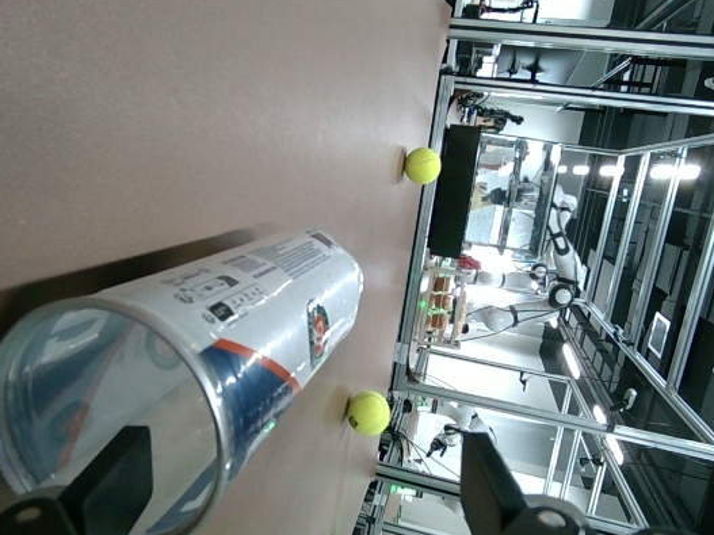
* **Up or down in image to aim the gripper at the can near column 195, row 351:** up
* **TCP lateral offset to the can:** left 2.9 centimetres
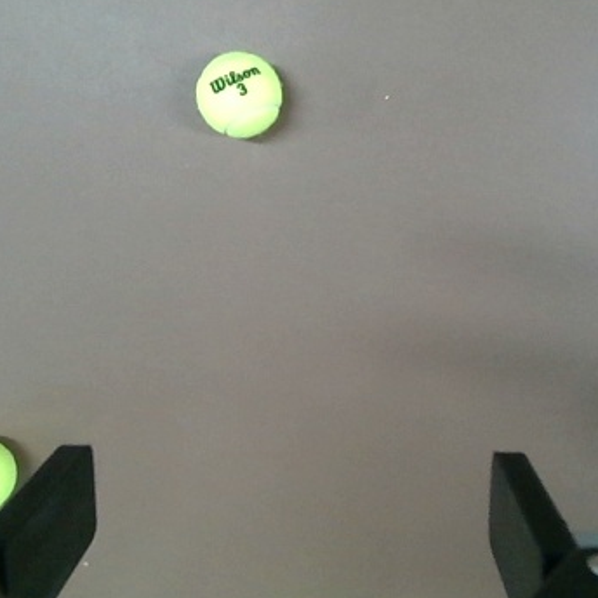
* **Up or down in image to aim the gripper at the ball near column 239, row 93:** up
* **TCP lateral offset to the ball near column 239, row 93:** left 6.6 centimetres
